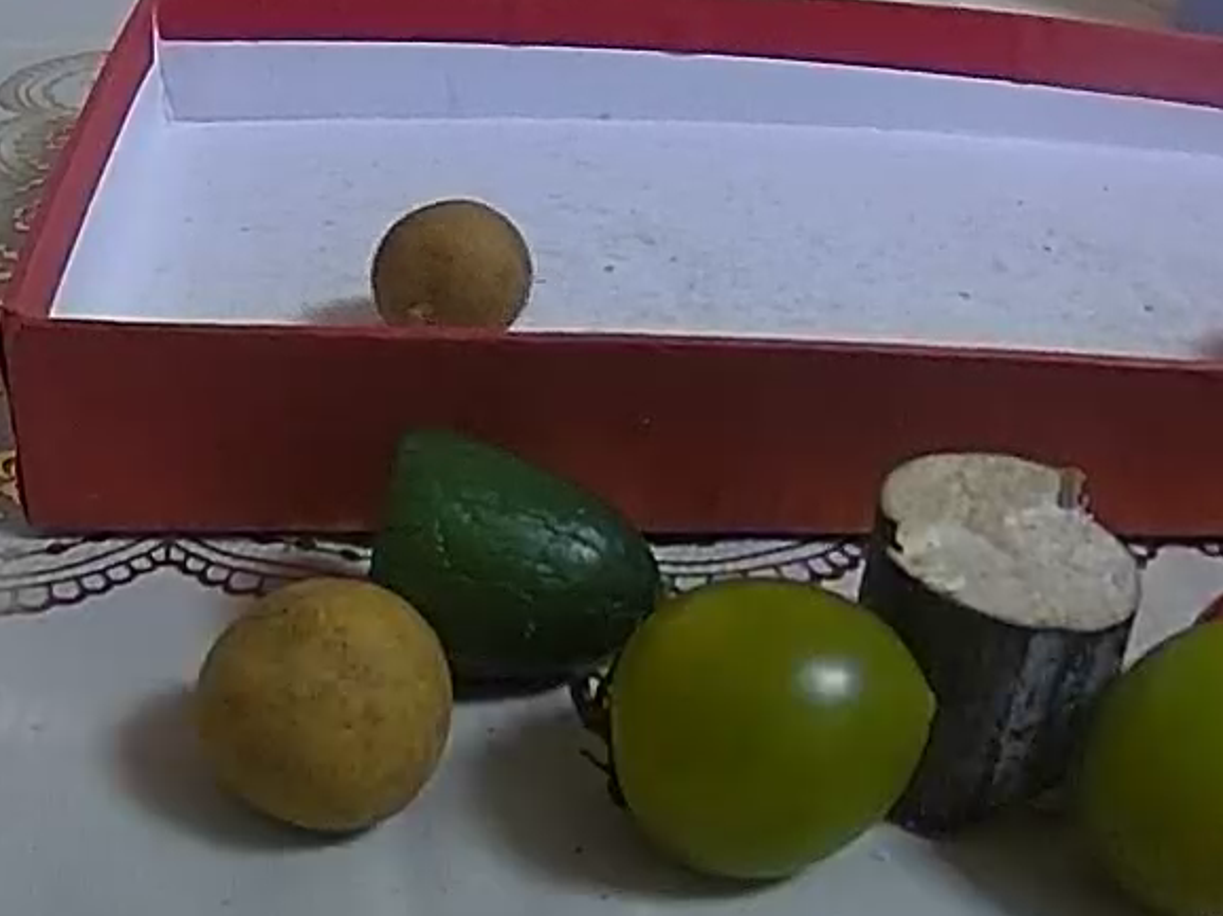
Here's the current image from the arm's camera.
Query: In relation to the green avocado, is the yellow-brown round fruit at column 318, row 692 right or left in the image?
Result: Left.
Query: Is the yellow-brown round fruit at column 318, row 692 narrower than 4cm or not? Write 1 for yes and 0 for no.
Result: 1
